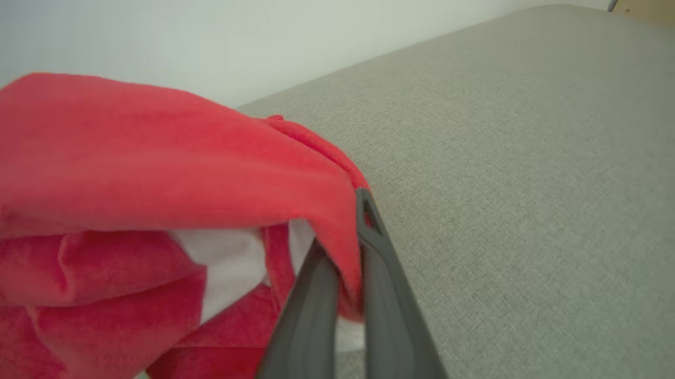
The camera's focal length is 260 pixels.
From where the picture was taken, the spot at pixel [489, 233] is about 162 mm away.
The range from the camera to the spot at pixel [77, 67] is 285 mm.
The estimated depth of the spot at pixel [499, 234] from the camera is 162 mm.
